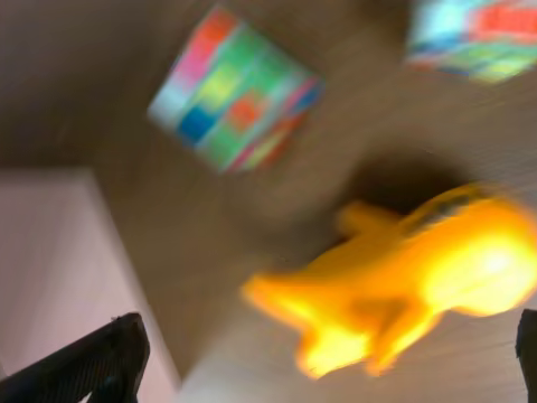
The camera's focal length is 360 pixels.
Operator: Compute the distance along the gripper's forward axis from the finger tips to the orange toy seen at [458, 256]. Use a full sentence.
Robot: The remaining forward travel before the fingers are even with the orange toy seen at [458, 256] is 0.073 metres.
Operator: Can you confirm the orange toy seen at [458, 256] lies to the right of the end effector?
Robot: Yes.
